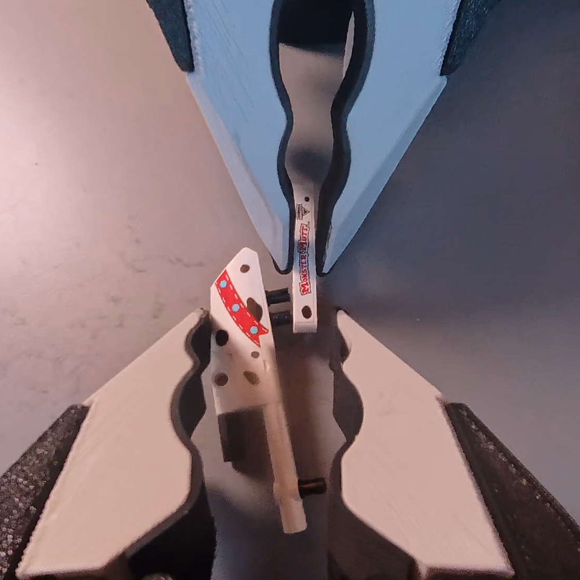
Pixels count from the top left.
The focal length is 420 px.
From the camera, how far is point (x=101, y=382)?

14.8 cm.

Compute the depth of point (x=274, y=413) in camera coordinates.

13.1 cm.

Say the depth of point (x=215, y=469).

13.8 cm.

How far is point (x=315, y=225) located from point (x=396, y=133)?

4.3 cm.

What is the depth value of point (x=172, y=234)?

16.9 cm.

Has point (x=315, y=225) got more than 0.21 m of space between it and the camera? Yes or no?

No.

